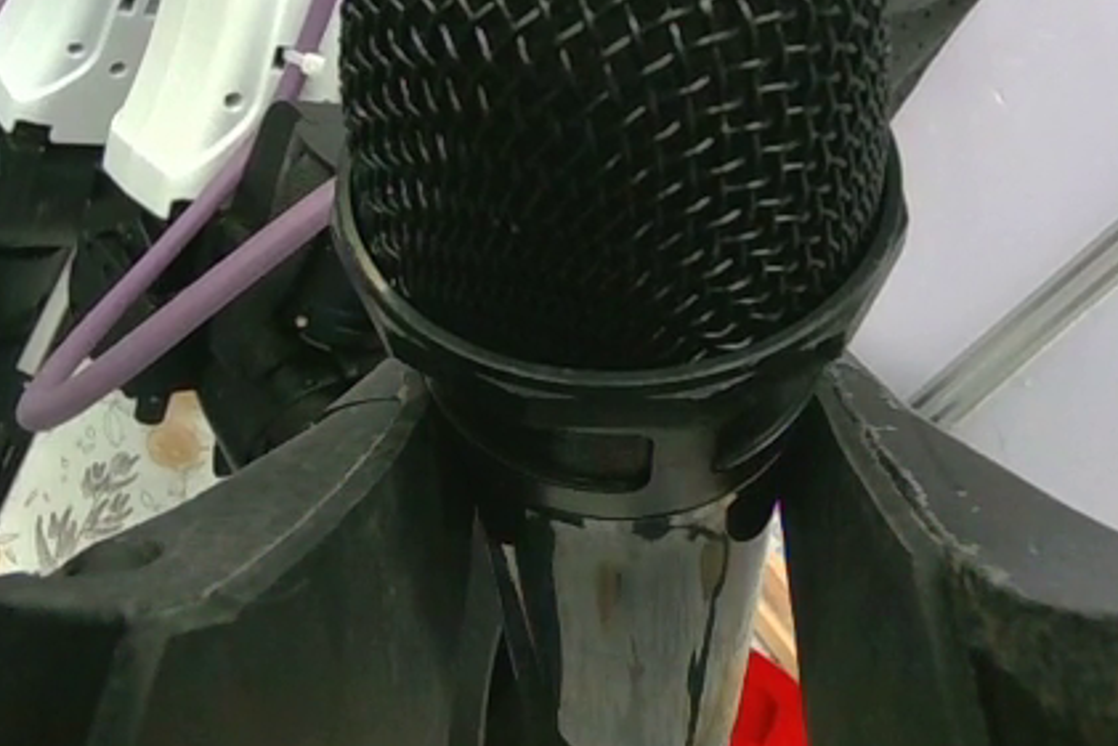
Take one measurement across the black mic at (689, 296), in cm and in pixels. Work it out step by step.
Real size ~ 4.5 cm
Edges: (365, 296), (869, 296)
Apparent size = 869 - 365 = 504 px
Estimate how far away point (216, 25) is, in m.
0.35
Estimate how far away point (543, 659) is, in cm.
13.2
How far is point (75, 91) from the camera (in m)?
0.43
